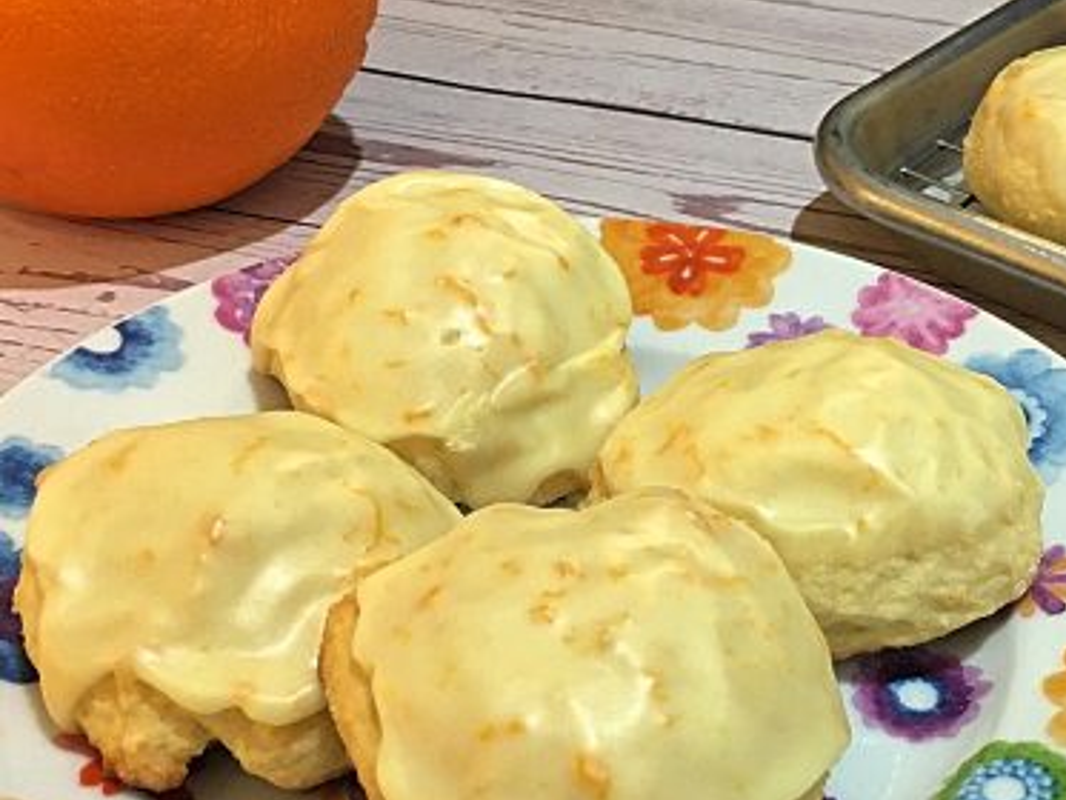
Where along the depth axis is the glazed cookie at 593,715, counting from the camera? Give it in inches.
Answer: about 15.0 in
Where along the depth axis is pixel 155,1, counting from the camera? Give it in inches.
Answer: about 20.4 in
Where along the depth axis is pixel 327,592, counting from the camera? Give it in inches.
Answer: about 16.4 in
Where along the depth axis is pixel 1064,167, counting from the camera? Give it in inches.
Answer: about 21.1 in
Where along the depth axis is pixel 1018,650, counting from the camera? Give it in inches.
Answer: about 17.3 in
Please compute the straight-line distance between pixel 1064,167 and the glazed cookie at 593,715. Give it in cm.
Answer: about 19.8 cm
